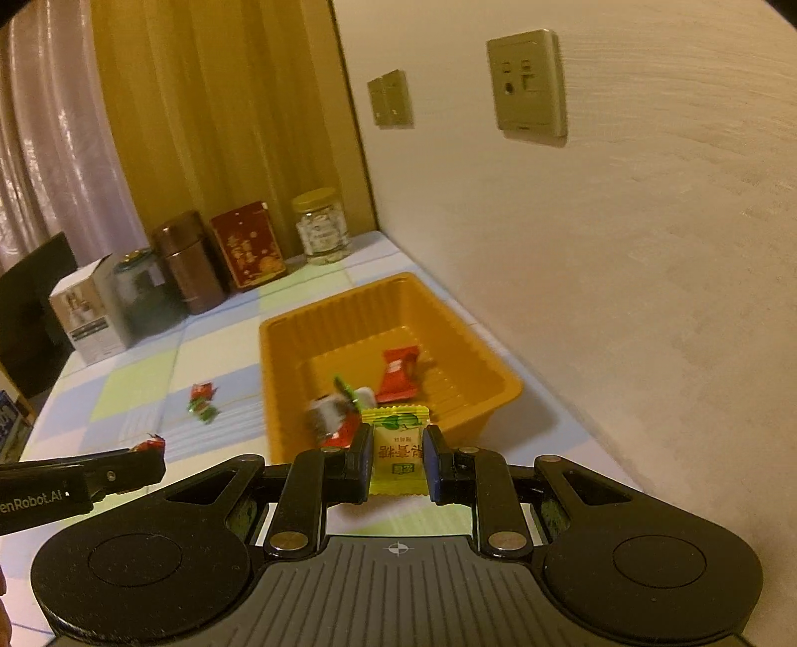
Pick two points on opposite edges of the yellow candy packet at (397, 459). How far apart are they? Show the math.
Actual size: about 3.4 cm
Opposite edges: (395, 406), (399, 496)
Apparent size = sqrt((399 - 395)^2 + (496 - 406)^2) = 90 px
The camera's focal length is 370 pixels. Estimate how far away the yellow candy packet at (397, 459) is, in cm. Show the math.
Depth = focal length * actual size / apparent size = 370 * 3.4 / 90 = 14.0 cm
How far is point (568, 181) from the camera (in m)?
0.24
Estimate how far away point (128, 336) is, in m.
0.63
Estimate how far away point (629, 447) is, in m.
0.26
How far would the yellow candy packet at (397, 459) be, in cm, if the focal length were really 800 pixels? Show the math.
Depth = focal length * actual size / apparent size = 800 * 3.4 / 90 = 30.2 cm
